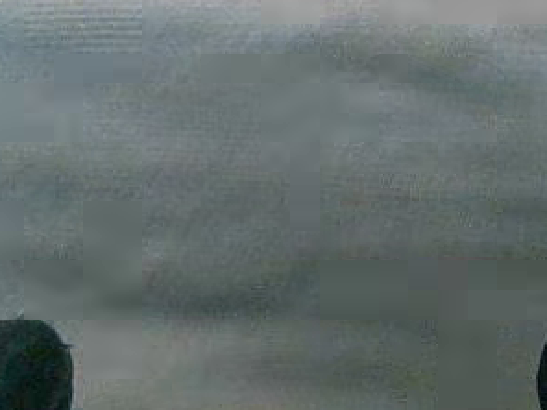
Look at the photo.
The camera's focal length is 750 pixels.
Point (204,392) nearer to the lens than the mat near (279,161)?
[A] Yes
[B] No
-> [B]
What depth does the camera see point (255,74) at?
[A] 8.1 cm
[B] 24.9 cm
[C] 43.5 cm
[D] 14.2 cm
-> [D]
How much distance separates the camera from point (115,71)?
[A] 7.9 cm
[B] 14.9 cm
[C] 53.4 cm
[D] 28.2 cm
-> [B]
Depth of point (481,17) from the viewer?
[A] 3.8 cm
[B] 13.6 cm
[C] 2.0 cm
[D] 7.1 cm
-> [B]
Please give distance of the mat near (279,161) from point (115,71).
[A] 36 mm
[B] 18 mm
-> [A]
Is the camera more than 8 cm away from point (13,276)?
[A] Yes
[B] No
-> [A]
